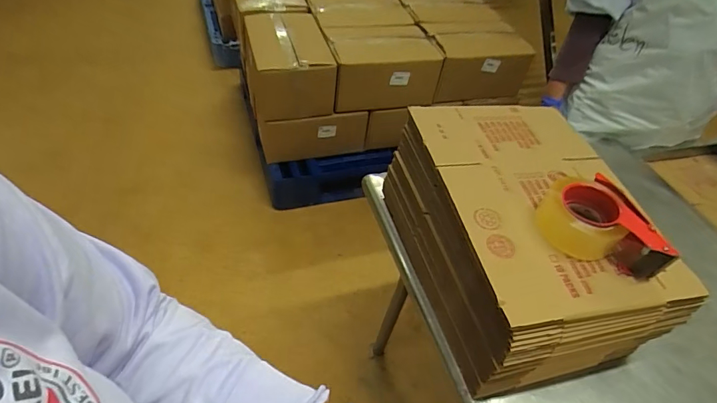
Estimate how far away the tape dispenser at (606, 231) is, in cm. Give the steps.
Edges: (555, 180), (651, 277)
True span ~ 18.7 cm
Span in pixels = sqrt((651 - 555)**2 + (277 - 180)**2) = 136 px
Focal length ~ 430 px
Distance = focal length * true span / span in pixels = 430 * 18.7 / 136 = 59.1 cm
